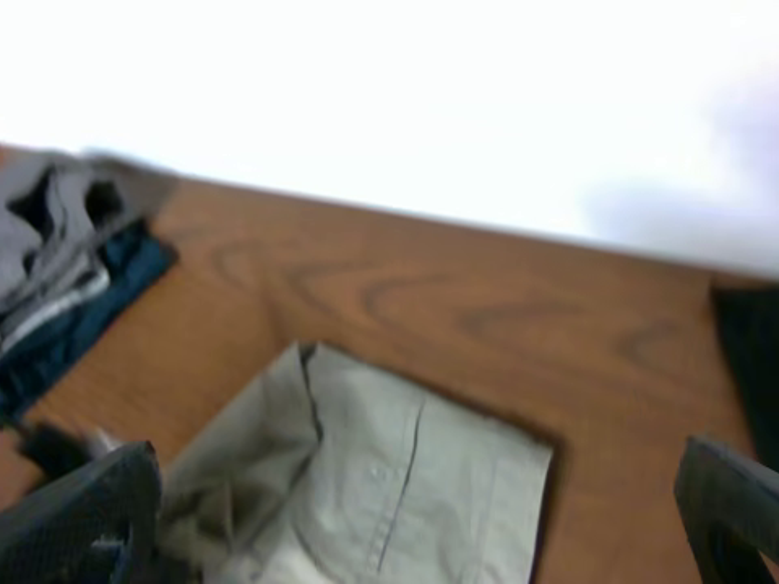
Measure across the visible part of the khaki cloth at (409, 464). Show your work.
True size ≈ 32.1 cm
Endpoints: (172, 464), (547, 464)
Size in pixels = 547 − 172 = 375 px
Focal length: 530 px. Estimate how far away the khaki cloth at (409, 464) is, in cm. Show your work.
Depth = focal length × true size ÷ size in pixels = 530 × 32.1 ÷ 375 = 45.4 cm
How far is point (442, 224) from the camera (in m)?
0.552
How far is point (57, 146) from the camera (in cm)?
81.1
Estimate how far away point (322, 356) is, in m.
0.502
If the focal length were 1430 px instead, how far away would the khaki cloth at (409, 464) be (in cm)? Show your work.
Depth = focal length × true size ÷ size in pixels = 1430 × 32.1 ÷ 375 = 122.4 cm
